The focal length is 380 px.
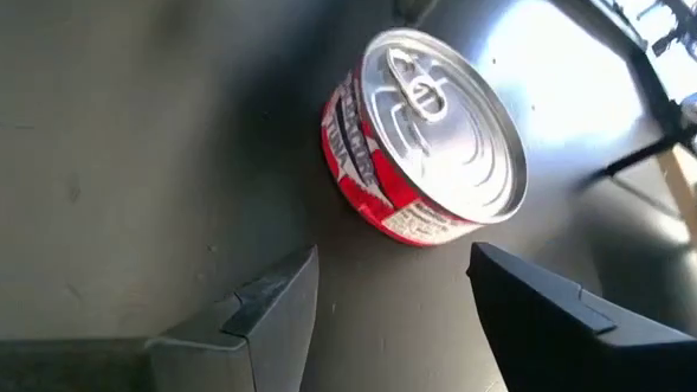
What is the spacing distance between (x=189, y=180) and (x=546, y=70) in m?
0.310

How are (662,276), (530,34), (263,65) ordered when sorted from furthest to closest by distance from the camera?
(530,34)
(662,276)
(263,65)

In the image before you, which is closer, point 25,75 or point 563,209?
point 25,75

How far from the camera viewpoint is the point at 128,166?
10.9 centimetres

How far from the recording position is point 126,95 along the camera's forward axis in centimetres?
11.8

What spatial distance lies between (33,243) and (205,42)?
8.6 cm

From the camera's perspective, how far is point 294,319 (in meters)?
0.080

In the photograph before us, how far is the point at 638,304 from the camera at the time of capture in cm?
23.3

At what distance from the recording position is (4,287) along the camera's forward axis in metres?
0.085

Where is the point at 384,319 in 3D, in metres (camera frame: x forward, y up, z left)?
(0.132, -0.042, -0.012)

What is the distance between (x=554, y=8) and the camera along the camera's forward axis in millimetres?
414

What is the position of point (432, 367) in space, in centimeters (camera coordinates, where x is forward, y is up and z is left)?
(13.4, -6.0, -3.0)

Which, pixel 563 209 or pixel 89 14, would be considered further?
pixel 563 209

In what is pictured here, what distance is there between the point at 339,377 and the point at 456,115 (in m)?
0.104

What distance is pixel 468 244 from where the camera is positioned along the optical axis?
171 millimetres

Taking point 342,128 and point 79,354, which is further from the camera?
point 342,128

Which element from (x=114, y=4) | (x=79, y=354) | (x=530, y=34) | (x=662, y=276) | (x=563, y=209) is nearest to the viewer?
(x=79, y=354)

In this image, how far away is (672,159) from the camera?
262mm

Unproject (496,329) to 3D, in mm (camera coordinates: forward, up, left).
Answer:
(89, -31, -35)

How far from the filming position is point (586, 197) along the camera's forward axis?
10.11 inches

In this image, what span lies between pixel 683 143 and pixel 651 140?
0.172 metres

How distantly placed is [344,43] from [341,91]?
57 mm

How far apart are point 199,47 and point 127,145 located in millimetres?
48
